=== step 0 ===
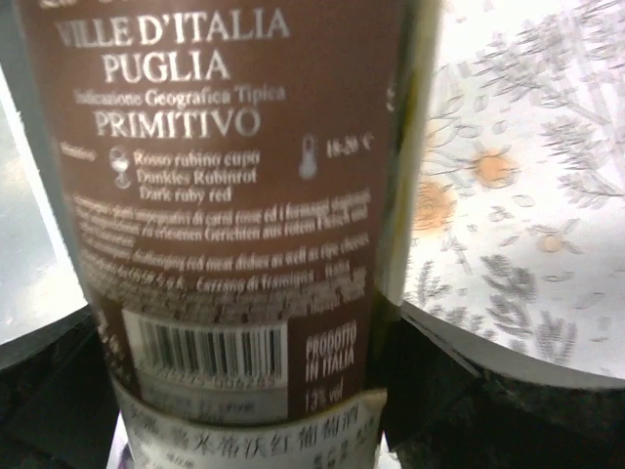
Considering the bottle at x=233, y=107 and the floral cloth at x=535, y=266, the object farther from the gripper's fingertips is the floral cloth.
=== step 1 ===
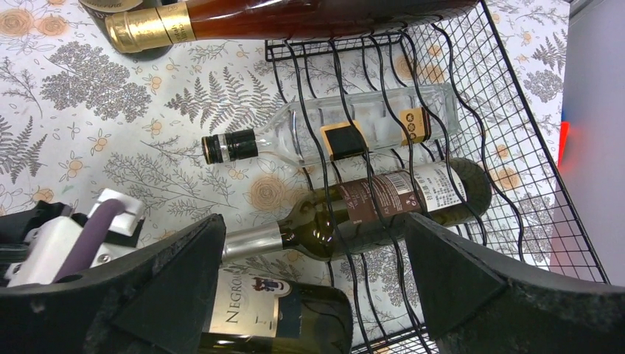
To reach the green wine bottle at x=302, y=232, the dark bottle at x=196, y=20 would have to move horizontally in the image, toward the right.
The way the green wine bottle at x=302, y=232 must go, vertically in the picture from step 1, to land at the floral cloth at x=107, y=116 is up.
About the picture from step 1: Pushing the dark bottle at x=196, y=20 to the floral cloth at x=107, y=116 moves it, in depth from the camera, farther
